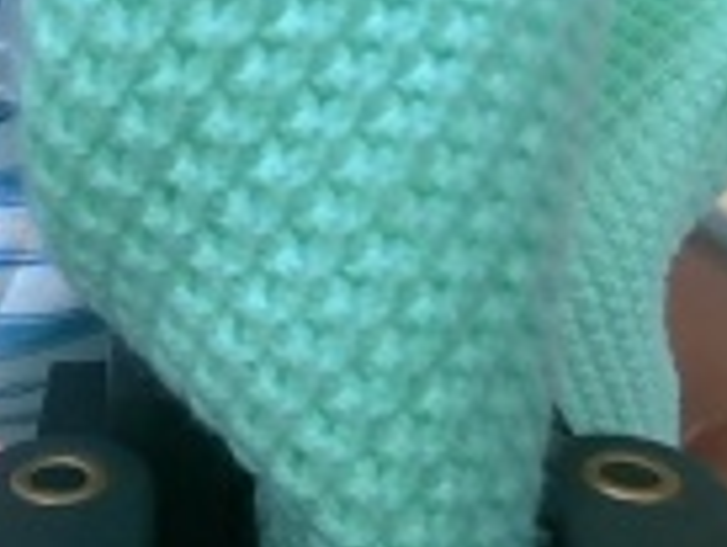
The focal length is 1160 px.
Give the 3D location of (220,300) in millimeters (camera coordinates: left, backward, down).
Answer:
(9, -74, 2)

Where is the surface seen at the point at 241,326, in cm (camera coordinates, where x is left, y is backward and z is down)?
(0.8, -7.4, 0.3)

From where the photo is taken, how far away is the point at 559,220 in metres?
0.077

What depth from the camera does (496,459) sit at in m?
0.074

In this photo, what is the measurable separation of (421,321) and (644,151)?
4.2 centimetres

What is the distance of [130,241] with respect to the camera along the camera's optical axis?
0.074 metres

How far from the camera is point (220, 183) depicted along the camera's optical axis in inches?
2.88

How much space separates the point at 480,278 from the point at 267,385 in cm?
1.5

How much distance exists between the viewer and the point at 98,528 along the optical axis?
70mm

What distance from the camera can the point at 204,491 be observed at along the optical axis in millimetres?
83

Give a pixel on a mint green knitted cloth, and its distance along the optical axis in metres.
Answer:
(321, 82), 0.072 metres

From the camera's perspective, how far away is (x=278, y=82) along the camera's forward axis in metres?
0.072

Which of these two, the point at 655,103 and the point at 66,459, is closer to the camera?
the point at 66,459

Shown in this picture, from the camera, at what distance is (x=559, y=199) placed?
0.077 meters

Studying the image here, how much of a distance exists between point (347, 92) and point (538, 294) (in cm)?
1.8

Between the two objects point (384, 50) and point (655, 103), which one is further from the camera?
point (655, 103)

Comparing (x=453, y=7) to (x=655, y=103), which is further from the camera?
(x=655, y=103)

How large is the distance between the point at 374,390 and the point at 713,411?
0.617ft
